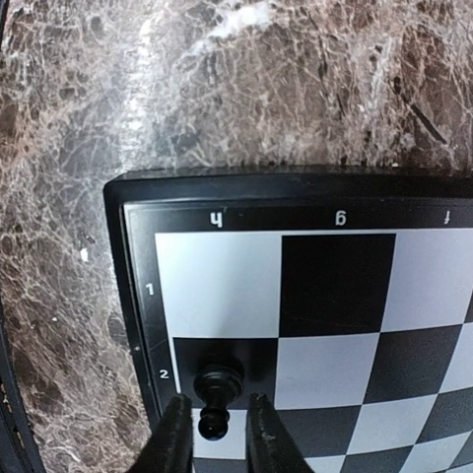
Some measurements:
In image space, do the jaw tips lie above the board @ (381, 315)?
No.

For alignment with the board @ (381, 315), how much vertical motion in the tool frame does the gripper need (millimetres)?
28 millimeters up relative to the gripper axis.

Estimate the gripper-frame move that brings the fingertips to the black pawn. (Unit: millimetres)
1 millimeter left, 5 millimeters up and 5 millimeters forward, gripper frame.

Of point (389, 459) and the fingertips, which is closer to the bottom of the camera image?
Point (389, 459) is closer to the bottom edge than the fingertips.

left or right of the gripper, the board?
Confirmed: right.

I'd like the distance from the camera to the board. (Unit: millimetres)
Around 90 millimeters.

